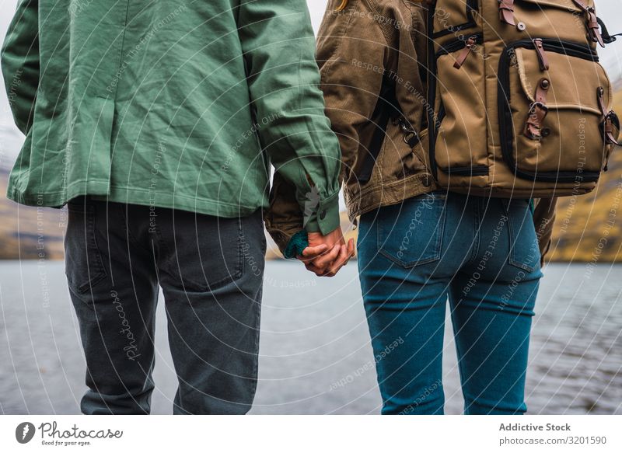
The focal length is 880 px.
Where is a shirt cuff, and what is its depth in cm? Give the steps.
Pixel: (324, 216)
Edge pixels: (309, 232), (338, 192)
Apparent size = sqrt((338 - 309)^2 + (232 - 192)^2) = 49 px
Actual size ≈ 9.8 cm
Depth = focal length * actual size / apparent size = 880 * 9.8 / 49 = 176.0 cm
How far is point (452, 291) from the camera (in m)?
1.83
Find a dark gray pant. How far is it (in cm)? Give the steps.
Pixel: (191, 300)
Edge pixels: (106, 202), (230, 413)
Apparent size = sqrt((230 - 106)^2 + (413 - 202)^2) = 245 px
Actual size ≈ 45.2 cm
Depth = focal length * actual size / apparent size = 880 * 45.2 / 245 = 162.4 cm
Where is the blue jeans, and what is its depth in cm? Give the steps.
Pixel: (473, 288)
Edge pixels: (447, 193), (466, 412)
Apparent size = sqrt((466 - 447)^2 + (412 - 193)^2) = 220 px
Actual size ≈ 44.0 cm
Depth = focal length * actual size / apparent size = 880 * 44.0 / 220 = 176.0 cm
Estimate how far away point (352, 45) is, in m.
1.73
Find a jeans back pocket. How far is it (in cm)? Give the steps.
Pixel: (413, 230)
Edge pixels: (388, 258), (444, 193)
Apparent size = sqrt((444 - 388)^2 + (258 - 193)^2) = 86 px
Actual size ≈ 16.8 cm
Depth = focal length * actual size / apparent size = 880 * 16.8 / 86 = 171.9 cm
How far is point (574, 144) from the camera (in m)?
1.68
